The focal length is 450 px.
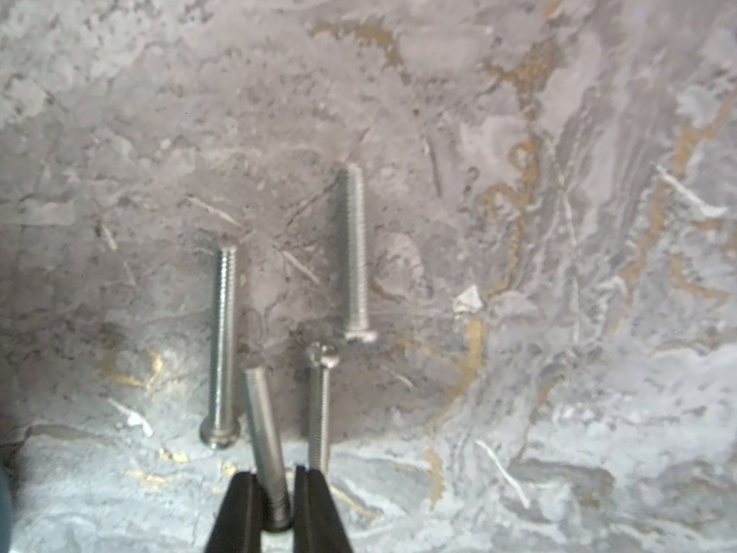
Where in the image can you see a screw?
(263, 425)

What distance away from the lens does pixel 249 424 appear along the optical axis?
10.0cm

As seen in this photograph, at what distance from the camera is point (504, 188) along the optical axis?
9.5cm

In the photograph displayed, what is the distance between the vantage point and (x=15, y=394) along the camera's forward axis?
0.10 meters

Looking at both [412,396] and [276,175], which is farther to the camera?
[412,396]

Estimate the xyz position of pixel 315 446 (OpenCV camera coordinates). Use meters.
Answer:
(-0.013, 0.036, 0.108)

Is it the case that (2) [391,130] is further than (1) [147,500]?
No

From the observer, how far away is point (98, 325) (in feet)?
0.30

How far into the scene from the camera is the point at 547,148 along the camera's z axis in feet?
0.31

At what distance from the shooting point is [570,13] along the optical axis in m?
0.09

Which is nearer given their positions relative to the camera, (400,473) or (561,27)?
(561,27)

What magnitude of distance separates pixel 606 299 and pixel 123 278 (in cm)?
10.3

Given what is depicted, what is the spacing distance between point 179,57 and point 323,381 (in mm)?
69

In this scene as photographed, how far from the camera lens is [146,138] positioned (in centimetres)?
8.0

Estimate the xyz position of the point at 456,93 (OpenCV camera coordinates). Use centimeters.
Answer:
(1.6, -3.2, 8.7)

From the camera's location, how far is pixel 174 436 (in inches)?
4.12

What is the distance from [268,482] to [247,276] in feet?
0.14
